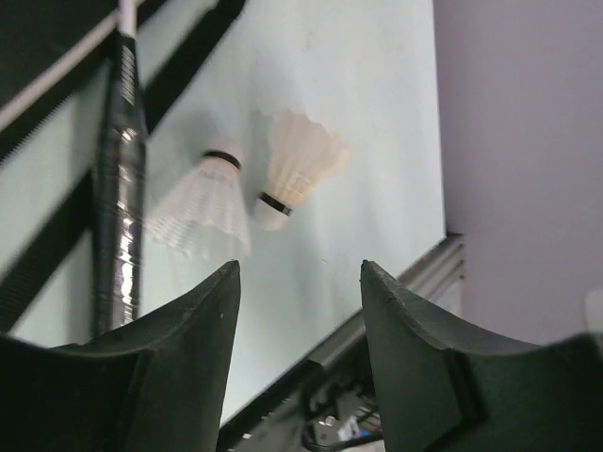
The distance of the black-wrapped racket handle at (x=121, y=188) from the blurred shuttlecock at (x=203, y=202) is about 49 millimeters.
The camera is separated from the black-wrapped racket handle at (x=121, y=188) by 187 millimeters.
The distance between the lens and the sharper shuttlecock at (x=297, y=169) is 264 millimeters.
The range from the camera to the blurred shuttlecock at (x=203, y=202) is 223 millimeters.
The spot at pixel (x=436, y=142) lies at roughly 516 millimeters from the camera.
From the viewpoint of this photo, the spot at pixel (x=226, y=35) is 250 millimeters away.
